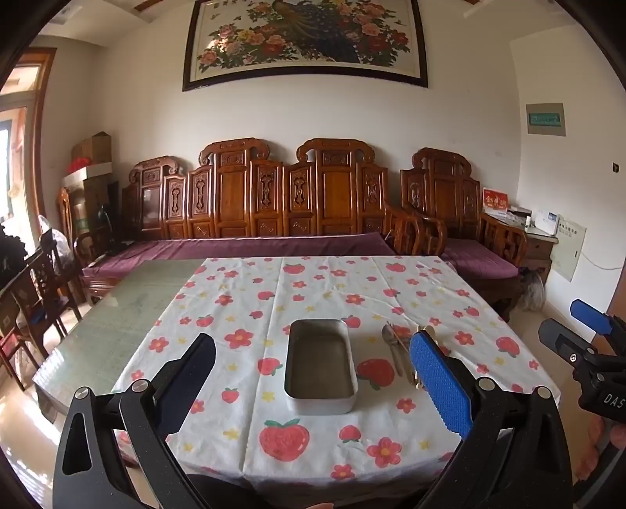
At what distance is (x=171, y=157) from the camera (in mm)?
1458

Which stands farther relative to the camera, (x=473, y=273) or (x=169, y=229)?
(x=169, y=229)

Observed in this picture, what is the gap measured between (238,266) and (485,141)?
2023 mm

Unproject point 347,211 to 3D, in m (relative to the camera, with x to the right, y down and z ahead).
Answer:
(0.230, -0.363, 1.547)

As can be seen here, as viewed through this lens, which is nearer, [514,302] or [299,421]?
[299,421]

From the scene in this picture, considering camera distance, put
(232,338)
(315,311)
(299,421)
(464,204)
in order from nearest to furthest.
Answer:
(299,421) → (232,338) → (315,311) → (464,204)

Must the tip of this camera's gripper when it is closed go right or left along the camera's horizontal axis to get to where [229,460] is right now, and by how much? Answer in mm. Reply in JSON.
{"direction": "left", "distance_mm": 128}

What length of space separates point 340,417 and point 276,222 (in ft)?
4.45

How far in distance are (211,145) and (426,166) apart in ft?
5.02

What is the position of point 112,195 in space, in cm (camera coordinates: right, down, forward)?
(-170.0, -60.5, 144.8)

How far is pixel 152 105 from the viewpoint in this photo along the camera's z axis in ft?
4.17

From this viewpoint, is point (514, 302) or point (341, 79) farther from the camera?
point (341, 79)

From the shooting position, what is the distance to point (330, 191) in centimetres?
152.2

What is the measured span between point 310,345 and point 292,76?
1.66 m

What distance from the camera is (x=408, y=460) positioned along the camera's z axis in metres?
0.26

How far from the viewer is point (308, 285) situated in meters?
0.76

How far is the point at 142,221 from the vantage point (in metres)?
1.54

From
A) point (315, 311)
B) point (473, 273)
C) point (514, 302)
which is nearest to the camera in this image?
point (315, 311)

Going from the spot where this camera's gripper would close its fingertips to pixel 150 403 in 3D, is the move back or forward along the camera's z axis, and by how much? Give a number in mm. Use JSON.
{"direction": "back", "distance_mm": 73}

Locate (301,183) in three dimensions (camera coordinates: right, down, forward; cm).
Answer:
(-7.4, -54.7, 151.4)

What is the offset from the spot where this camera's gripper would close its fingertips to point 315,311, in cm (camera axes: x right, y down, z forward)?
(0.7, 8.5, 50.6)

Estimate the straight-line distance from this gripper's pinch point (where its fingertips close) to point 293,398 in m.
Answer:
0.27

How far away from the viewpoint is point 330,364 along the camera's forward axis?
1.527 ft

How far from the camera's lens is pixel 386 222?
151.2cm

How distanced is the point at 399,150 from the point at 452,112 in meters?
0.60

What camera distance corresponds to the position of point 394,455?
27.1 centimetres

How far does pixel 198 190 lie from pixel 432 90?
6.171 ft
